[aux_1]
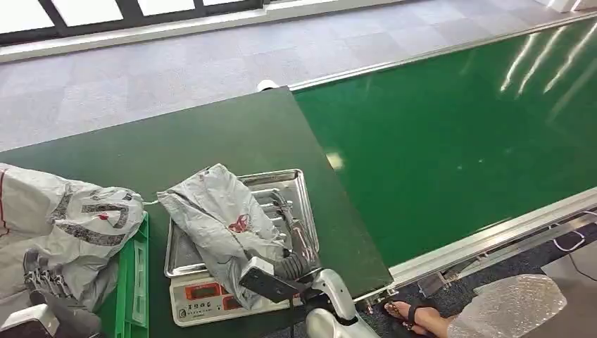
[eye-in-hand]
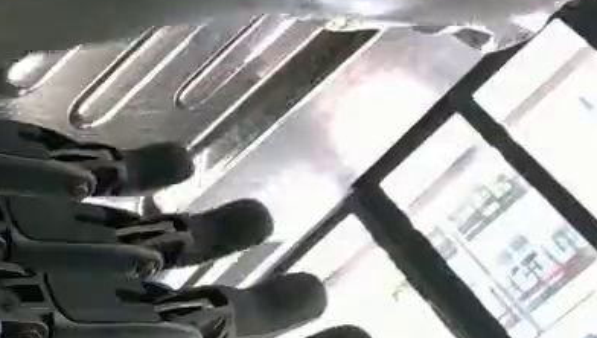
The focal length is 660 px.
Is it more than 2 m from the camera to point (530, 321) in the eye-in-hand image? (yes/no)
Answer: yes
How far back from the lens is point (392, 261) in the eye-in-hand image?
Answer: 3.55 m
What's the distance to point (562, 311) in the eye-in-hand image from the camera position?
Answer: 3.24 m
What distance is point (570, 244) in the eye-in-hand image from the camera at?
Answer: 3.25 m
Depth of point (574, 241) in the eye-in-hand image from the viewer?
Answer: 3.24 m
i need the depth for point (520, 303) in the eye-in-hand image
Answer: 3.32 m
